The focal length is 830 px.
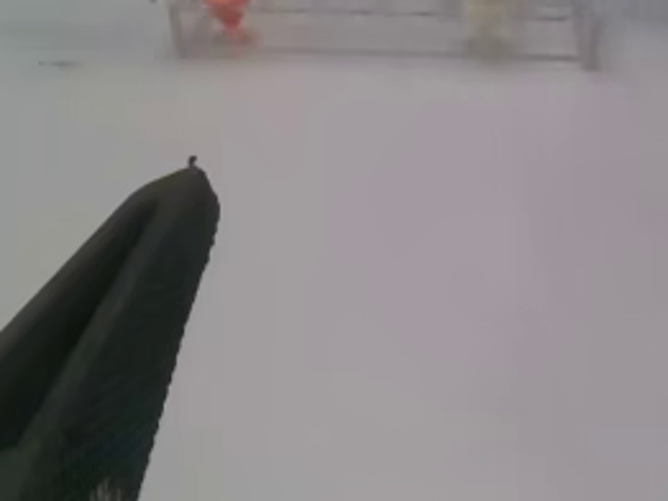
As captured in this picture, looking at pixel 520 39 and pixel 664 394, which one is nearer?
pixel 664 394

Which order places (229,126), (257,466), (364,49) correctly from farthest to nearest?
1. (364,49)
2. (229,126)
3. (257,466)

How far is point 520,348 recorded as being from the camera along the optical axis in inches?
11.61

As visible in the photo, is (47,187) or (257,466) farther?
(47,187)

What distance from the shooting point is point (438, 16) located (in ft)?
1.529

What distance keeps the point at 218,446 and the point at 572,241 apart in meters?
0.163

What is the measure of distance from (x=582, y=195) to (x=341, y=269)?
0.115m

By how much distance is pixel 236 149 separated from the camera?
1.341ft

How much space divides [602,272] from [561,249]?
0.021 meters

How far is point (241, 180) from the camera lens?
0.388 meters

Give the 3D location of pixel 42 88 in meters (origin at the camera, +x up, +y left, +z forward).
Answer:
(0.086, 0.151, 0.464)

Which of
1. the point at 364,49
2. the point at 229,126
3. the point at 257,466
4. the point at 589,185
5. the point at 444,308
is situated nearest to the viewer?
the point at 257,466

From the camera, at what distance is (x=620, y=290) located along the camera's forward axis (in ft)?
1.028

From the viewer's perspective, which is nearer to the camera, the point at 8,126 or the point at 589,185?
the point at 589,185

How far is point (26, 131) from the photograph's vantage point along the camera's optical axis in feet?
1.423

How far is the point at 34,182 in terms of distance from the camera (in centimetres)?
39.8

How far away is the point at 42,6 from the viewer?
1.780 feet

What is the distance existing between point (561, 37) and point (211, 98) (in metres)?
0.201

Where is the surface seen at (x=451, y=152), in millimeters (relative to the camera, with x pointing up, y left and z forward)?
(47, -57, 394)

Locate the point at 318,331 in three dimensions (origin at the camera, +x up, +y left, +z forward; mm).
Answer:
(-30, 4, 311)

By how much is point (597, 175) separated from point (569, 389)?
0.131 m

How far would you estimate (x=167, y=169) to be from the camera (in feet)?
1.311

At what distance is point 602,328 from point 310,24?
275mm
